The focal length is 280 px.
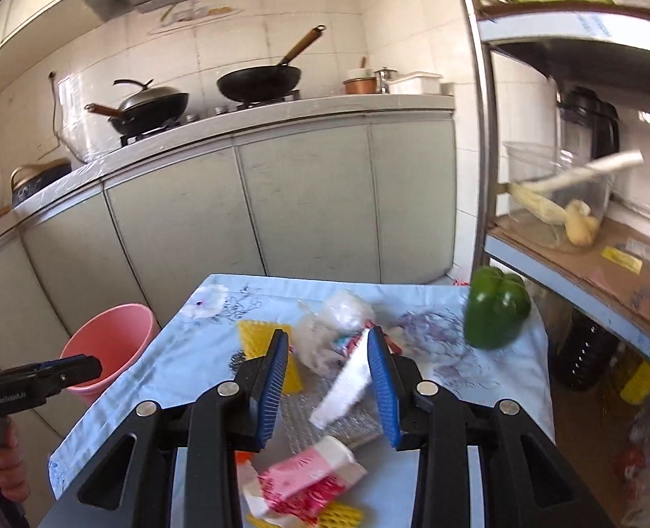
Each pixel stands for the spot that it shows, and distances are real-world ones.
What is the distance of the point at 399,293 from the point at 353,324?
0.11 metres

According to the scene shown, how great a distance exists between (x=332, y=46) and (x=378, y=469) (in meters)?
1.54

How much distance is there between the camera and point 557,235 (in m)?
0.37

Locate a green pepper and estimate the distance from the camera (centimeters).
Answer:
(497, 313), 24.0 centimeters

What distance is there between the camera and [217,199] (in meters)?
0.71

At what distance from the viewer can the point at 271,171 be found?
0.73 metres

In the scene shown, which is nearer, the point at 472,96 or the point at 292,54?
the point at 292,54

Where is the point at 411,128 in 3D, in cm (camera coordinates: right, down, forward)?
(28.4, -45.0, 82.3)

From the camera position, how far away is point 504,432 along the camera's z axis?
0.178 feet

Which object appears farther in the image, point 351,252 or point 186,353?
point 351,252

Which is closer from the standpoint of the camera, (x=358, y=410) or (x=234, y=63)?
(x=358, y=410)

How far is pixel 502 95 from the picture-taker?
622 millimetres

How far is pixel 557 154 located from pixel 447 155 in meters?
0.59

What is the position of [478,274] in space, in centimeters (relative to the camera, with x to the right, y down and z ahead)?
(16.6, 1.2, 27.3)

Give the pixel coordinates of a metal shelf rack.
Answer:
(600, 255)

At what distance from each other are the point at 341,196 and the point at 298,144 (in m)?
0.21

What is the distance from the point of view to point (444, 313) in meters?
0.33

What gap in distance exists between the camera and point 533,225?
1.354 ft

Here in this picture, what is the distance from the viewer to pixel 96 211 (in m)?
0.58
